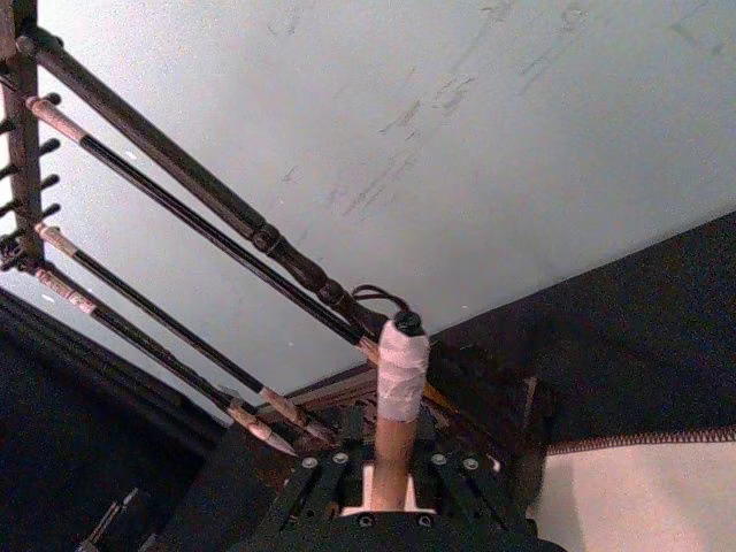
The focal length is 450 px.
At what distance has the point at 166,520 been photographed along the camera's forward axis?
0.98 meters

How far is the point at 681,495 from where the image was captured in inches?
7.58

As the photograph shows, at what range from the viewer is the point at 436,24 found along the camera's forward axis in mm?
269

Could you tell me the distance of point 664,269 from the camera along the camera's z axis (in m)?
0.28

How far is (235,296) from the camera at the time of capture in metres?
0.60

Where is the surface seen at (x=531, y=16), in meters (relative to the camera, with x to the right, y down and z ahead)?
(0.092, -0.143, 0.247)

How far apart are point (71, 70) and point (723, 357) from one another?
1.054 feet

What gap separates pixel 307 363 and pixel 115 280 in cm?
39.8

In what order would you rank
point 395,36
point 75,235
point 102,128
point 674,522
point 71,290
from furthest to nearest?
point 75,235 → point 102,128 → point 71,290 → point 395,36 → point 674,522

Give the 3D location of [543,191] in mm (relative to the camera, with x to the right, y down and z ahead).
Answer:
(127, -60, 321)

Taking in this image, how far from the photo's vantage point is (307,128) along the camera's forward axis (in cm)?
36.1

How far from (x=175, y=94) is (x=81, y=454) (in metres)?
0.88

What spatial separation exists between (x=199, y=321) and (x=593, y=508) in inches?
24.22

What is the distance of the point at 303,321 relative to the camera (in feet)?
1.91

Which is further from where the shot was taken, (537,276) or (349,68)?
(537,276)

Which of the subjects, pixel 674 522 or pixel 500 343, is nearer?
pixel 674 522

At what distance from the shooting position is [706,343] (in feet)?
0.75

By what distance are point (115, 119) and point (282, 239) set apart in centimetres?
8.6

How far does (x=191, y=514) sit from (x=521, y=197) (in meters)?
0.77

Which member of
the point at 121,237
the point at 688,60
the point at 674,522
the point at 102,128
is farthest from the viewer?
the point at 121,237

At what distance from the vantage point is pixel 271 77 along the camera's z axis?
340mm

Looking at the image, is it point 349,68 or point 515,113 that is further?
point 349,68

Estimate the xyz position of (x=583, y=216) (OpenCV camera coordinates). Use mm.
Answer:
(156, -43, 322)
